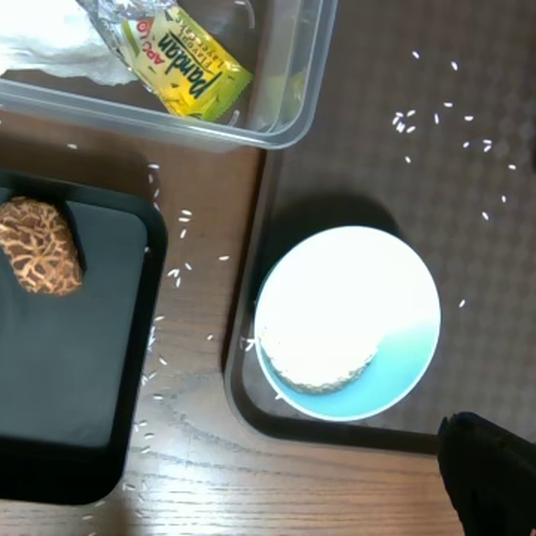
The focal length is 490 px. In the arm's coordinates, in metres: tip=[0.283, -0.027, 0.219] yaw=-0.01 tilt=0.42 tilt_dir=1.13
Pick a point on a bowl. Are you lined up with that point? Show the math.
Bowl: pixel (349, 283)
Spot straight below the gripper: (147, 296)
Error right in the image: about 0.132 m
Error up in the image: about 0.008 m
Image right, in the arm's axes = (cos(yaw), sin(yaw)) = (cos(-0.01), sin(-0.01)) = (1.000, -0.010)
Image up, in the arm's axes = (-sin(yaw), cos(yaw)) = (0.010, 1.000)
Move = error right * image right + error up * image up = 0.132 * (1.000, -0.010) + 0.008 * (0.010, 1.000) = (0.132, 0.007) m
Target = tip + move = (0.283, -0.027) + (0.132, 0.007) = (0.415, -0.020) m
Distance to move = sqrt(0.132^2 + 0.007^2) = 0.132 m
Lined up (within 0.02 m)? 0.132 >= 0.02, so no
